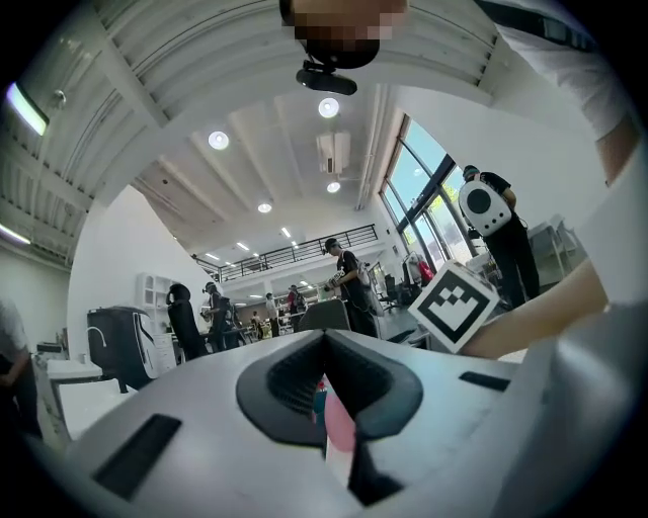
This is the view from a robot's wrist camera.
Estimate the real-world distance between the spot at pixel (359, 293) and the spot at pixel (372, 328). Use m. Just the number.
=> 0.47
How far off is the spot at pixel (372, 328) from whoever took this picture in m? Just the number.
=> 1.78
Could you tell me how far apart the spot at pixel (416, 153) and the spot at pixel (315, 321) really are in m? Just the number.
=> 4.34
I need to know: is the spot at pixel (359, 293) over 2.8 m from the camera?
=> no
